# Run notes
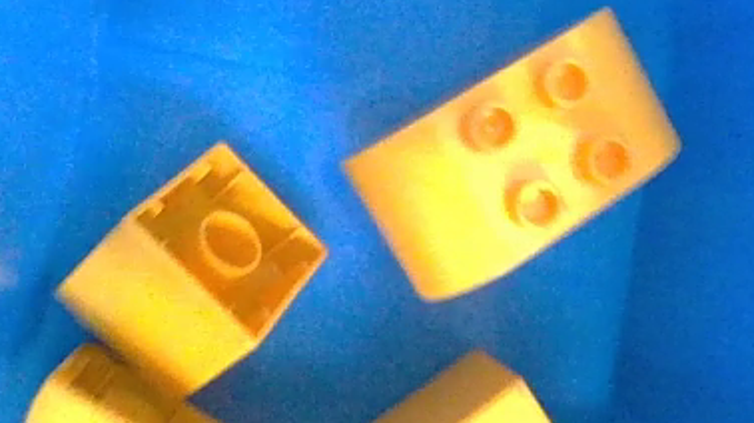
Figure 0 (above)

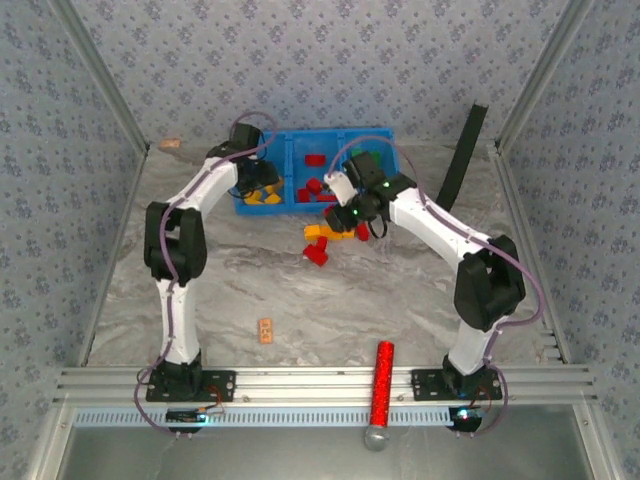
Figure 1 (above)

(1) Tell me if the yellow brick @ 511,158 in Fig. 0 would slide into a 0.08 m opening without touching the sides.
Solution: Yes
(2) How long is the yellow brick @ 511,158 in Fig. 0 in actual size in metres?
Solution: About 0.057 m
